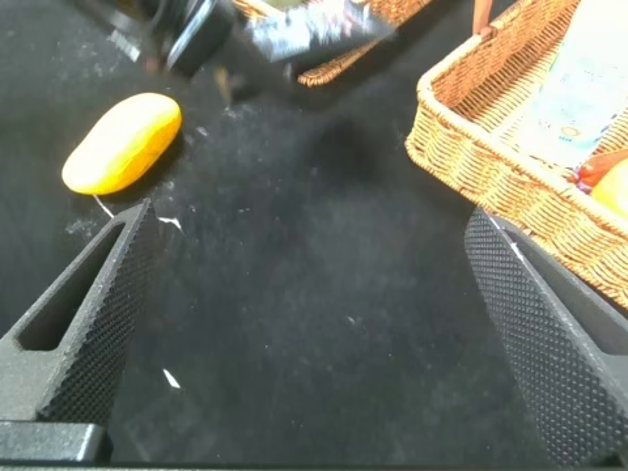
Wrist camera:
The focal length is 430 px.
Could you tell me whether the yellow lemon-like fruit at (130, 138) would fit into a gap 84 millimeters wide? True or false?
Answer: True.
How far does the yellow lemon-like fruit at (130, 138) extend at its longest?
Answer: Somewhere around 4.6 inches.
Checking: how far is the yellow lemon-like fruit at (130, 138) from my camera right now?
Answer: Roughly 14.5 inches.
